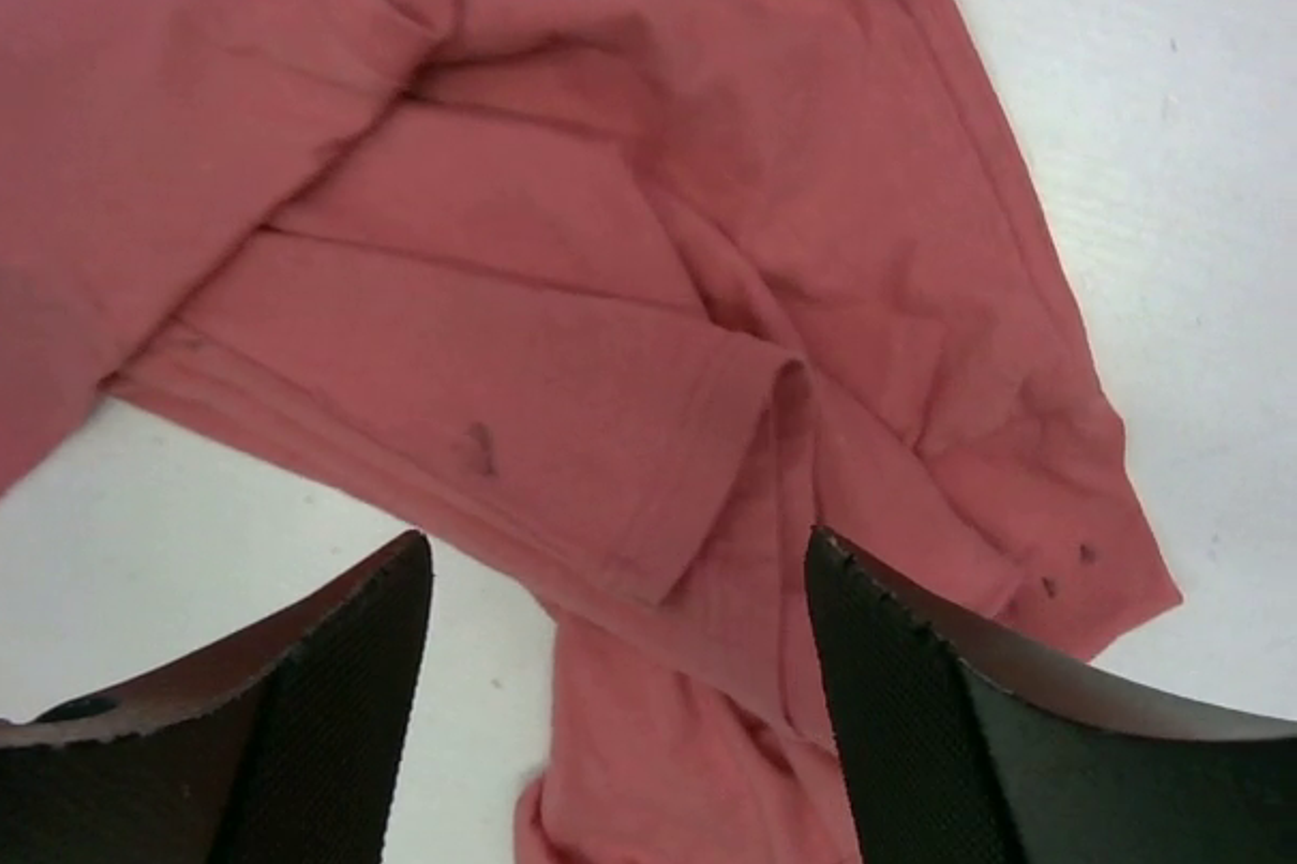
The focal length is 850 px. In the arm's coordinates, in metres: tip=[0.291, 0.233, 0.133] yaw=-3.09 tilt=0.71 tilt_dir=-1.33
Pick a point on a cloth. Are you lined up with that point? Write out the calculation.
Cloth: at (599, 236)
Spot straight below the gripper: (676, 437)
Offset right in the picture ≈ -0.025 m
Offset up in the picture ≈ 0.056 m
Picture right, in the arm's axes = (cos(yaw), sin(yaw)) = (cos(-3.09), sin(-3.09)) = (-0.999, -0.052)
Picture up, in the arm's axes = (-sin(yaw), cos(yaw)) = (0.052, -0.999)
Move = offset right × picture right + offset up × picture up = -0.025 × (-0.999, -0.052) + 0.056 × (0.052, -0.999) = (0.028, -0.055) m
Goal = tip + move = (0.291, 0.233) + (0.028, -0.055) = (0.319, 0.178) m
Length of the move = √(0.028² + (-0.055)²) = 0.062 m
Lined up (within 0.02 m)? 0.062 ≥ 0.02, so no
